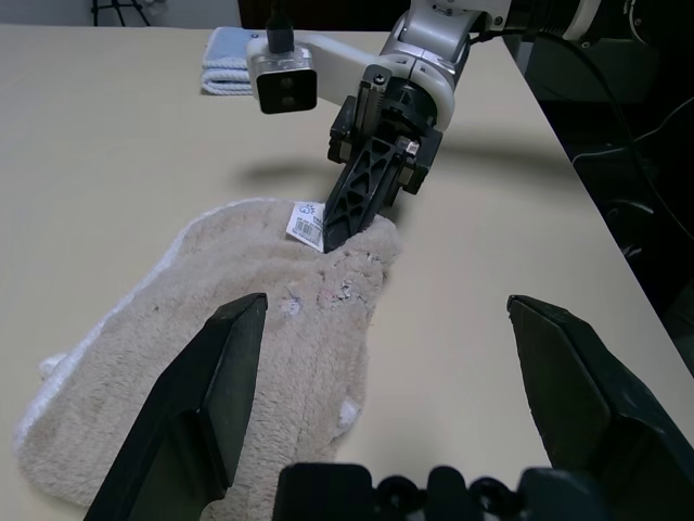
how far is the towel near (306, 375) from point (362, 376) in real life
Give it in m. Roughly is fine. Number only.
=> 0.03
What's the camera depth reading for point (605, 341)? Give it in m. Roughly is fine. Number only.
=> 0.24
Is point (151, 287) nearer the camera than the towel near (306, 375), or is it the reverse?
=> towel near (306, 375)
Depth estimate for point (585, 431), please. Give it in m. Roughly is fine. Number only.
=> 0.08
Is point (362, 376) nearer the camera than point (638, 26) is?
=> Yes.
